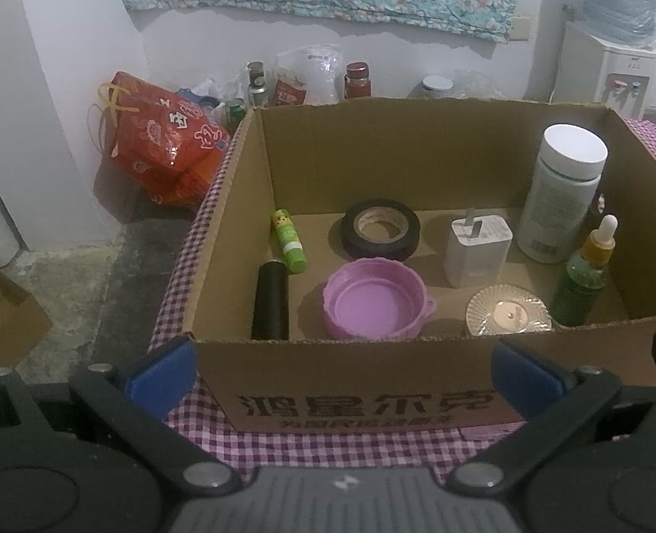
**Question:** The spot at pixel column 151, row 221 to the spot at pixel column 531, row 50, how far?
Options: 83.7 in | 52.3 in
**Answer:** 52.3 in

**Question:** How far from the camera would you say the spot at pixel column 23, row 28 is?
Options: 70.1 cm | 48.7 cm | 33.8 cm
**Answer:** 70.1 cm

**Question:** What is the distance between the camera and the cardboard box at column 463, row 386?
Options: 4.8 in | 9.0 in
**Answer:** 9.0 in

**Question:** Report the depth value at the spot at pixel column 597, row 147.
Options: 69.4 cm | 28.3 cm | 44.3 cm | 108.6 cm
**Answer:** 28.3 cm

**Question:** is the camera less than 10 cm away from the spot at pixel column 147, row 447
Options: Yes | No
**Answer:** Yes

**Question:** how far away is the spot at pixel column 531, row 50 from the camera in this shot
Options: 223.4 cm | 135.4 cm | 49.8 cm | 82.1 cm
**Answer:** 135.4 cm

